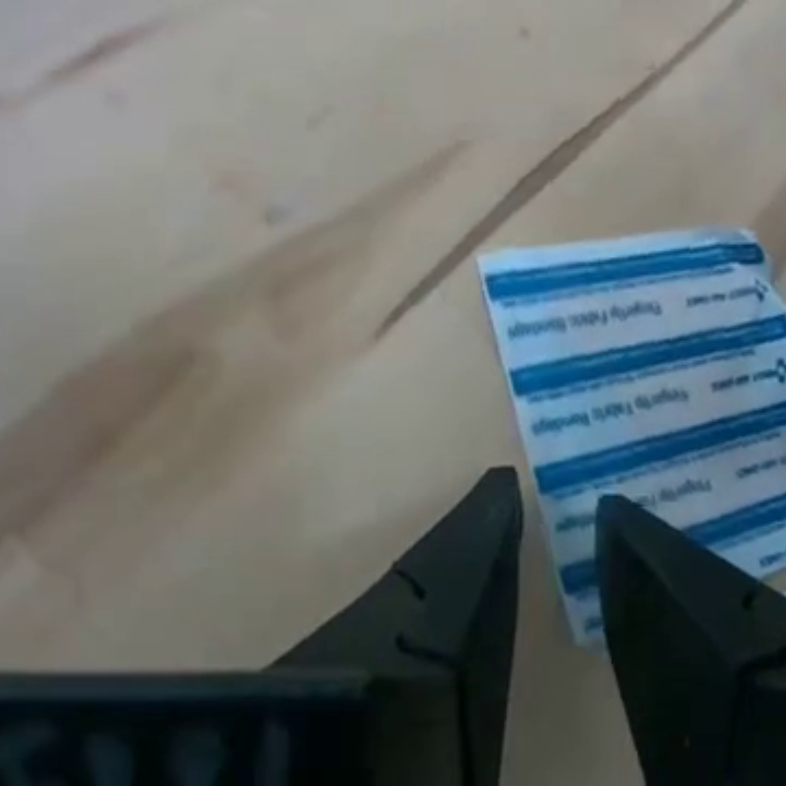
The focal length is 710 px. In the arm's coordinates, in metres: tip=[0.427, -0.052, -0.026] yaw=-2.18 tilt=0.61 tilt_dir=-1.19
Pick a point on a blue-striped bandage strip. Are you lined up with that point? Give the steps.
Blue-striped bandage strip: pixel (667, 426)
Spot straight below the gripper: (549, 521)
Error right in the image ≈ 0.024 m
Error up in the image ≈ 0.016 m
Image right, in the arm's axes = (cos(yaw), sin(yaw)) = (cos(-2.18), sin(-2.18)) = (-0.572, -0.820)
Image up, in the arm's axes = (-sin(yaw), cos(yaw)) = (0.820, -0.572)
Move = error right · image right + error up · image up = 0.024 · (-0.572, -0.820) + 0.016 · (0.820, -0.572) = (-0.001, -0.029) m
Target = tip + move = (0.427, -0.052) + (-0.001, -0.029) = (0.426, -0.081) m
Length of the move = √((-0.001)² + (-0.029)²) = 0.029 m
Lined up (within 0.02 m)? 0.029 ≥ 0.02, so no
